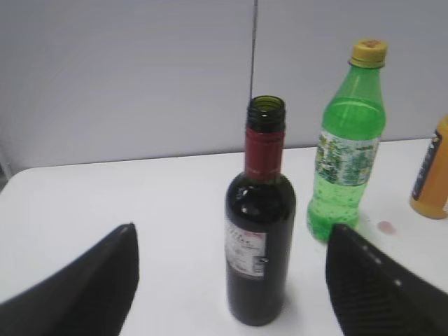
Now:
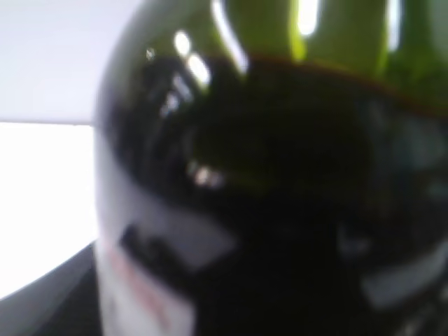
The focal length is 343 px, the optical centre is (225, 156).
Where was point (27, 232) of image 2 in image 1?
[183, 217]
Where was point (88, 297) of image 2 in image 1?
on the gripper
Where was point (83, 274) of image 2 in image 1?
on the gripper
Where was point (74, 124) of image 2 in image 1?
[183, 160]
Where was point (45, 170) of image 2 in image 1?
[180, 188]
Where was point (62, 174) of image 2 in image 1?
[188, 189]
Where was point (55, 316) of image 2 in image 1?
on the gripper
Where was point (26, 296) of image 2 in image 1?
on the gripper
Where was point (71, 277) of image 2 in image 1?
on the gripper
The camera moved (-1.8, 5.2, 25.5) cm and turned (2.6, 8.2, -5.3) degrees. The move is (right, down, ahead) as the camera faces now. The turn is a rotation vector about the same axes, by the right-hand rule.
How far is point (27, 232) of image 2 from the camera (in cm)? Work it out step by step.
In image 1: (183, 217)
Lens distortion: small
Without the rotation = (183, 217) rotated by (-2.6, -8.2, 5.3) degrees = (125, 229)
Disparity in x = 125 − 27 = 98 px
Pixels from centre = 125 − 225 = -100 px
Depth = (focal length × move right − pixels from centre × move ahead) ÷ disparity = (343 × (-1.8) − (-100) × 25.5) ÷ 98 = (-617.4 − (-2550)) ÷ 98 = 1932.6 ÷ 98 = 19.7 cm
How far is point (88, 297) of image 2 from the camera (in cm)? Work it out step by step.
In image 1: it moves with the camera, so can't triangulate
Depth ≈ 8.4 cm
